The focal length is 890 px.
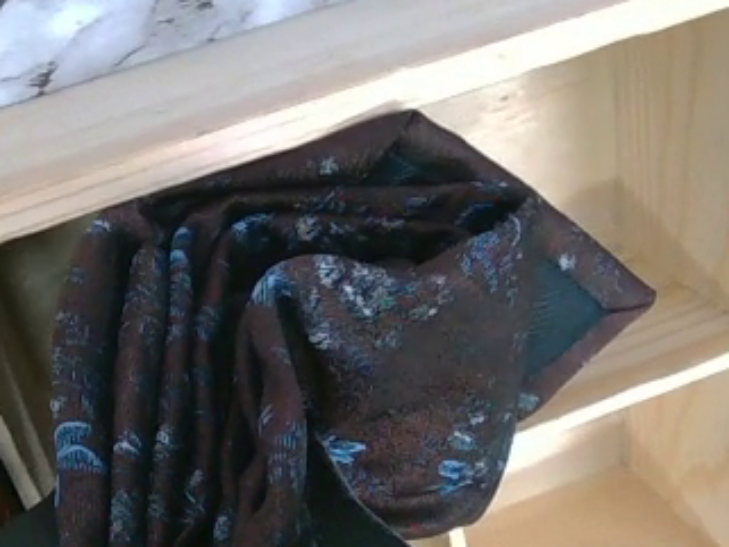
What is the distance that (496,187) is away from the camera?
0.135 metres

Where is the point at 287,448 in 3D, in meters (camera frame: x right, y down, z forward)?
(-0.009, 0.020, 0.100)

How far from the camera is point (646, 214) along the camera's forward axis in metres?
0.213

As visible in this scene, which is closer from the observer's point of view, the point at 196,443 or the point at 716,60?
the point at 196,443

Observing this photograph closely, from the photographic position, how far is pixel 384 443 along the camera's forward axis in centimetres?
12.5

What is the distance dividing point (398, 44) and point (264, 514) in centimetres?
8.7

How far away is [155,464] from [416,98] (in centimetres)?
7.1

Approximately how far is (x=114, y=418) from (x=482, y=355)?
0.053 meters

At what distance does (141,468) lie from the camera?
97mm

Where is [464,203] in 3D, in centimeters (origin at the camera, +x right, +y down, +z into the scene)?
(1.4, -1.0, 13.3)

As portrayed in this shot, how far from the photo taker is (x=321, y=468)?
111mm

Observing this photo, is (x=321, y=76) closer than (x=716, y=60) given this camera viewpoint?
Yes

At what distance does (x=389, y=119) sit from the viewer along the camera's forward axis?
138 mm

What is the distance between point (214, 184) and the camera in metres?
0.130

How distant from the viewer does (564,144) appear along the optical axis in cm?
21.7

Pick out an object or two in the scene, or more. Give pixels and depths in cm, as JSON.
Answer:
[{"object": "wooden divider tray", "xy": [271, 76], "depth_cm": 15.1}]

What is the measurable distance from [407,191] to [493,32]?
0.034 metres

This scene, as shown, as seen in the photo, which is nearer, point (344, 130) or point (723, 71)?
point (344, 130)
